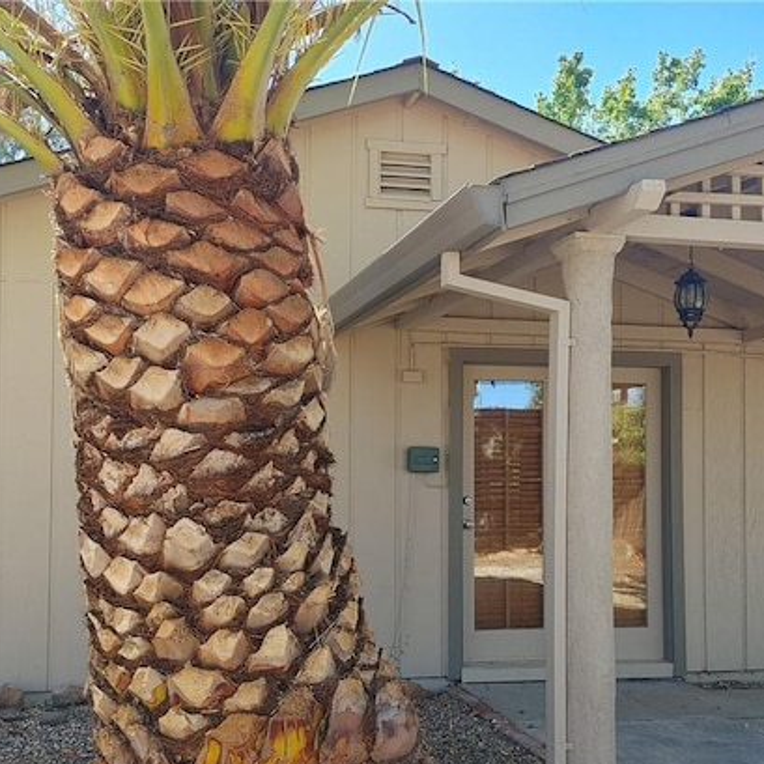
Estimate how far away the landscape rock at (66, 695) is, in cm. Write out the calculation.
Endpoints: (47, 701), (85, 693)
Actual size: about 25.5 cm
Size in the image = sqrt((85 - 47)^2 + (701 - 693)^2) = 39 px
Focal length: about 850 px
Depth = focal length * actual size / size in the image = 850 * 25.5 / 39 = 555.8 cm
